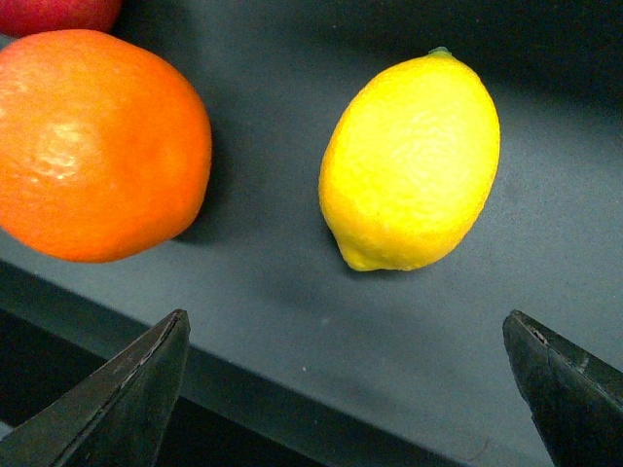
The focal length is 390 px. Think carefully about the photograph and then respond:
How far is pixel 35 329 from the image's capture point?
8.39 inches

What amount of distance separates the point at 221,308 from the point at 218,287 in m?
0.011

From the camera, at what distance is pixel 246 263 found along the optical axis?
203 millimetres

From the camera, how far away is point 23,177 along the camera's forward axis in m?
0.126

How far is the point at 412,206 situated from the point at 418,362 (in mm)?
90

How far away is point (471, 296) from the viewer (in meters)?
0.182

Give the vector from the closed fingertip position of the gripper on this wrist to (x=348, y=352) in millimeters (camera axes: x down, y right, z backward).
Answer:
(34, 11, -90)

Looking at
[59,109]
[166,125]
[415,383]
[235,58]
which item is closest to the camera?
[59,109]

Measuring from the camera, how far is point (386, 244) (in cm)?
13.9

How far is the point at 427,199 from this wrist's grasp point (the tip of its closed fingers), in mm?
55

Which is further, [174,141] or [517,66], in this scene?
[517,66]

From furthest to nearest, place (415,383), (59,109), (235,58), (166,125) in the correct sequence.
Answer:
(235,58) > (415,383) > (166,125) > (59,109)

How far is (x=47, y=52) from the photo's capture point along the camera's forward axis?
5.24 inches

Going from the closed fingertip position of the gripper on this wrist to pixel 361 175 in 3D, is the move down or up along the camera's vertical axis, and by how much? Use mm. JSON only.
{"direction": "up", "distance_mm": 44}

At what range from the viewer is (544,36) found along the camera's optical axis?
0.185 metres

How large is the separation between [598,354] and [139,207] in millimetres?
205

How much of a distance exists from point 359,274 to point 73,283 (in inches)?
6.41

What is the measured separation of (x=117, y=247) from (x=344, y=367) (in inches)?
4.59

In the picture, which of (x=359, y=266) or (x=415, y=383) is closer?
(x=359, y=266)

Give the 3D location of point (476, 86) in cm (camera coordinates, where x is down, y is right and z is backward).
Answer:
(-5.5, 5.9, -13.9)

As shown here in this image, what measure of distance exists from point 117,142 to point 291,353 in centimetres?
12.4

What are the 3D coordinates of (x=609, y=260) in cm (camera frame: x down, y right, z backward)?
(1.0, 13.4, -17.3)

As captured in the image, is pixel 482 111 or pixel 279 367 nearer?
pixel 482 111

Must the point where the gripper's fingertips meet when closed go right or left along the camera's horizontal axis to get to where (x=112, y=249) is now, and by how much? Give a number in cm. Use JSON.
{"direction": "left", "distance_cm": 8.6}

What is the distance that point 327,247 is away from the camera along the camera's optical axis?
7.71 inches

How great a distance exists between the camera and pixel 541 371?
8.6cm

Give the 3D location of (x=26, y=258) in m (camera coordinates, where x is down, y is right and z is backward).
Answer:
(0.012, -0.168, -0.227)
